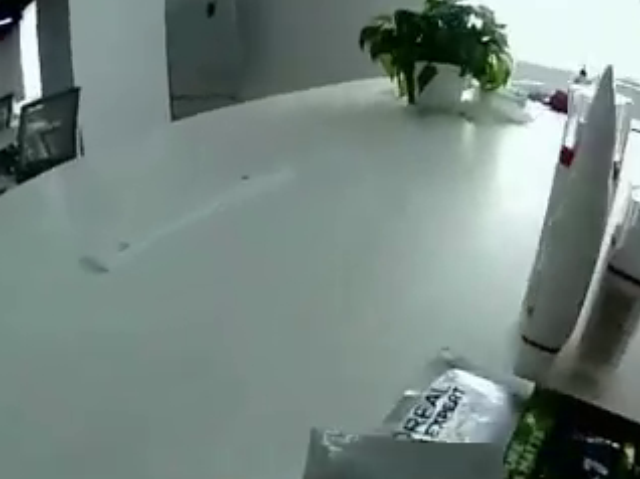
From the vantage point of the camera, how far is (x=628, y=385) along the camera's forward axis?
204mm

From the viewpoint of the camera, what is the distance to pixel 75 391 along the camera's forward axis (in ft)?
0.774

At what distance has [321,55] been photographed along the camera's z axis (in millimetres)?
2720

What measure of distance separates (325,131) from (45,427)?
0.692 meters

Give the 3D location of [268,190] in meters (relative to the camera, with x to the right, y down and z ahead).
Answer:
(-0.063, -0.061, 0.519)

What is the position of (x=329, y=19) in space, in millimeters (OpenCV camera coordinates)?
(11, -1489, 2591)

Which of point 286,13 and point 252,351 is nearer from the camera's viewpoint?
point 252,351

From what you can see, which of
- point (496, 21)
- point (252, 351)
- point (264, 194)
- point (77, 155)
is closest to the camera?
point (252, 351)

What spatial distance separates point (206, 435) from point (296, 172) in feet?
1.372

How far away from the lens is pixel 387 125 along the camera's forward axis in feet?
2.729

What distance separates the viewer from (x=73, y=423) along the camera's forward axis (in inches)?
8.36

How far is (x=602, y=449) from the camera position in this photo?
0.542ft

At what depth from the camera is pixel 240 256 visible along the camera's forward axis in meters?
0.374

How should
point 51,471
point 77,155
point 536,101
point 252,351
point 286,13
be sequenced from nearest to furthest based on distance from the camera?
point 51,471 → point 252,351 → point 536,101 → point 77,155 → point 286,13

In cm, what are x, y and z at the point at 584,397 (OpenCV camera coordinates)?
(15.5, 8.9, 20.1)

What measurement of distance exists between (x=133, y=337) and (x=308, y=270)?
0.485ft

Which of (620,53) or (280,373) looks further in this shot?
(620,53)

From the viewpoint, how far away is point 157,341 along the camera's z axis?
10.91 inches

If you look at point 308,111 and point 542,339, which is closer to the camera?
point 542,339

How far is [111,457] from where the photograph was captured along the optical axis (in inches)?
7.51

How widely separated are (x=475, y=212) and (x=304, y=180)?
0.218 m

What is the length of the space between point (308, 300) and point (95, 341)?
166 mm

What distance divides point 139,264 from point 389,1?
2543 mm
